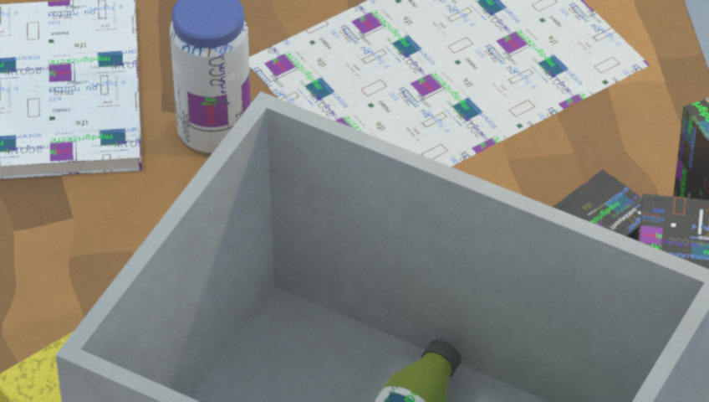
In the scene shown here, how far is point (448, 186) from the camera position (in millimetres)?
2266

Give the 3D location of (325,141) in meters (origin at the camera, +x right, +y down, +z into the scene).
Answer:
(-0.022, -0.046, 2.304)

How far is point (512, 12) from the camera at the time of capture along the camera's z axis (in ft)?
8.827

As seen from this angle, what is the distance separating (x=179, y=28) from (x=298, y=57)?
0.203 meters

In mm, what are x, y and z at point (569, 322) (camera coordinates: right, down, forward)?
(168, 95, 2307)

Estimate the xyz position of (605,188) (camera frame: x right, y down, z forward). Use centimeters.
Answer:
(20.8, -1.0, 245.3)

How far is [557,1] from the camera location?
8.859 feet

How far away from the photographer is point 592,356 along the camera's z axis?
2322 mm

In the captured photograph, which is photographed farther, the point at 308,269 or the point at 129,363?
the point at 308,269

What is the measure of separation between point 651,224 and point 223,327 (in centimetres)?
37.0

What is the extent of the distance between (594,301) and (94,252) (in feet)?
1.533

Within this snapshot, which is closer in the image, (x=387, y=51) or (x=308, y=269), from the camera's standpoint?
(x=308, y=269)

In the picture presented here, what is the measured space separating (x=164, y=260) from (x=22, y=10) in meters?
0.511

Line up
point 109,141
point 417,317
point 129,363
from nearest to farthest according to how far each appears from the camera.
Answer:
point 129,363 < point 417,317 < point 109,141

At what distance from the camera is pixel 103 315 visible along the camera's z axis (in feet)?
7.134

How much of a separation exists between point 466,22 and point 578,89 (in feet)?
0.424

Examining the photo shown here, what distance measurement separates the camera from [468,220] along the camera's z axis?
89.86 inches

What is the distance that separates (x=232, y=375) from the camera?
7.913ft

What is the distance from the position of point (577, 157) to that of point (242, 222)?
14.25 inches

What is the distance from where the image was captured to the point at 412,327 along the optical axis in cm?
241.6

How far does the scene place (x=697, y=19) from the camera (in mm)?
3552

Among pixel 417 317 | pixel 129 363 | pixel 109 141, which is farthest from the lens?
pixel 109 141
